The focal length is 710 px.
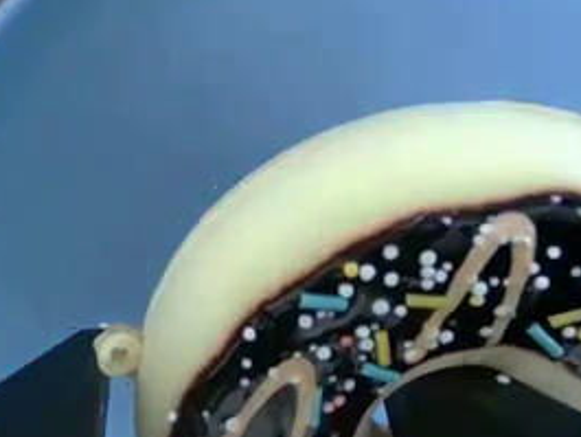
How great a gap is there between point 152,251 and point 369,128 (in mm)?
55

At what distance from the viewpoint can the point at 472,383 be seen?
8.7 centimetres

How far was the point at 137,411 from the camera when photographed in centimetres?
9.7

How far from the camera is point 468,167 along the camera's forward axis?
8.8 cm

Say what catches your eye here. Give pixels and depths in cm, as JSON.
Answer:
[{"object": "dark brown donut", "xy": [465, 343], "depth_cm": 8.9}]

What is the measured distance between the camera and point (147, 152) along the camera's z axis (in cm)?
12.9

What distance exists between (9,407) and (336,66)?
0.290 ft

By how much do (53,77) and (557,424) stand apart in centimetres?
9.5

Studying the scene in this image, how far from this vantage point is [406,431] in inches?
3.78

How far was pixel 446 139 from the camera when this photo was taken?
3.55 inches

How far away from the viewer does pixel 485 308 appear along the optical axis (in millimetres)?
88

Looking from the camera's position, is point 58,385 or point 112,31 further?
point 112,31

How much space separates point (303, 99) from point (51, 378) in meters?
0.074

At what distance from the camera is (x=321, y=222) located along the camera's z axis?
0.087 meters

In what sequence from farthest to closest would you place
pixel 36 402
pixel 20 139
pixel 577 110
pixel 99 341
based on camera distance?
pixel 577 110, pixel 20 139, pixel 99 341, pixel 36 402

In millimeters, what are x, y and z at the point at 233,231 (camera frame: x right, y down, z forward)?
(-8, 2, 92)

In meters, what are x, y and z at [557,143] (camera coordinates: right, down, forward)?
(0.032, -0.009, 0.092)

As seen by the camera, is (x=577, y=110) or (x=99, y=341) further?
(x=577, y=110)
